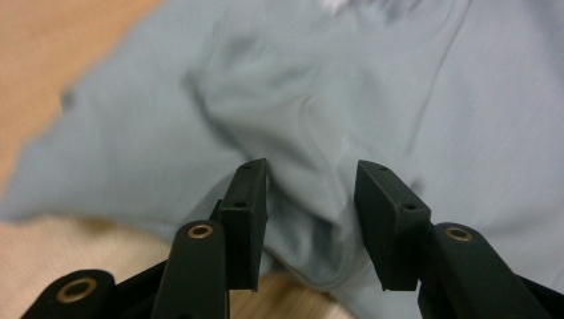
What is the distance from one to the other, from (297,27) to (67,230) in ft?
0.448

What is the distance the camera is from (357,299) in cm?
9.4

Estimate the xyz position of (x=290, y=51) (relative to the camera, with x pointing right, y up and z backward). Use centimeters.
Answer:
(0.5, 5.3, -14.0)

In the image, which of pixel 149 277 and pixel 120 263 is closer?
pixel 149 277

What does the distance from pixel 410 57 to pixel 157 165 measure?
14.2 centimetres

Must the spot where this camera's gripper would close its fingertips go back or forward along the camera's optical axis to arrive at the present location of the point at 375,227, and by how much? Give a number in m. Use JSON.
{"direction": "back", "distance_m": 0.030}

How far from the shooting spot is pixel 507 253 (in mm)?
112

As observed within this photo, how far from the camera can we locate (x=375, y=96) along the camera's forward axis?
0.139m

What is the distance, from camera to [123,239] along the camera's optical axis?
3.74 inches

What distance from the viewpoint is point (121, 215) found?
0.095m

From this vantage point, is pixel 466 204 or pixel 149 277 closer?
pixel 149 277

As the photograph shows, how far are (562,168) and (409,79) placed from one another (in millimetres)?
86

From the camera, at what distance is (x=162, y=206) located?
0.099 metres

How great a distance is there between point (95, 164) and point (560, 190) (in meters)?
0.200

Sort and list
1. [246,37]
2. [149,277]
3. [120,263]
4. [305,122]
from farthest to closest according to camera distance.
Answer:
1. [246,37]
2. [305,122]
3. [120,263]
4. [149,277]

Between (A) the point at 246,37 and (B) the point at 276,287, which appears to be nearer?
(B) the point at 276,287

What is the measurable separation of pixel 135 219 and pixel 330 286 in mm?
68

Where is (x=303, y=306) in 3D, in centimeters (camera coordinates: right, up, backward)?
(0.8, -4.8, -9.3)

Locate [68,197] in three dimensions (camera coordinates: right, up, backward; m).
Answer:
(-0.069, -0.013, -0.093)

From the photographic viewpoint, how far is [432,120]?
0.142m

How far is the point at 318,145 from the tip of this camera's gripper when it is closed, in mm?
13

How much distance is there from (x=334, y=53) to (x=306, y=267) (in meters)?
0.107

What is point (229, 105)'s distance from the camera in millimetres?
114

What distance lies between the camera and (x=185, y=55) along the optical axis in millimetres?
126

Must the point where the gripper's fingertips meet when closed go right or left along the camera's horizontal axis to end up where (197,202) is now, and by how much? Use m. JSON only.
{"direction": "left", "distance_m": 0.040}

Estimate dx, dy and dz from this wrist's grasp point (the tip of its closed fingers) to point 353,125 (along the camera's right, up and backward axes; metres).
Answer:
(0.022, 0.022, -0.017)

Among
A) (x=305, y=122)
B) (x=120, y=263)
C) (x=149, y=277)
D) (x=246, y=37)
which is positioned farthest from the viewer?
(x=246, y=37)
